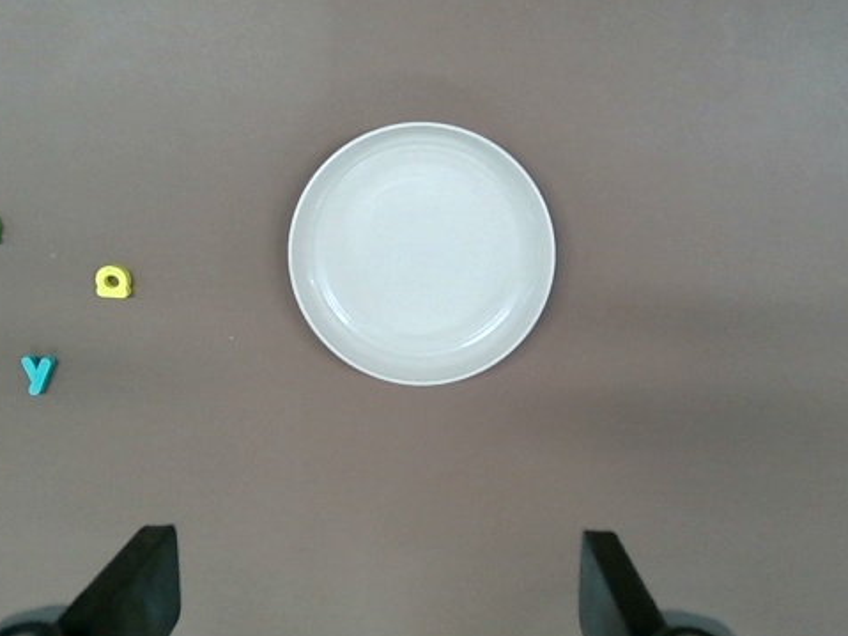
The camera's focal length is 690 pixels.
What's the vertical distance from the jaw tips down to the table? I'd estimate 379 millimeters.
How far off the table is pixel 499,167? Its height is 16 millimeters.
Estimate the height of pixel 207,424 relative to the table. Its height is 0 millimeters.
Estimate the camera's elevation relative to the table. The camera is at 526 millimeters.
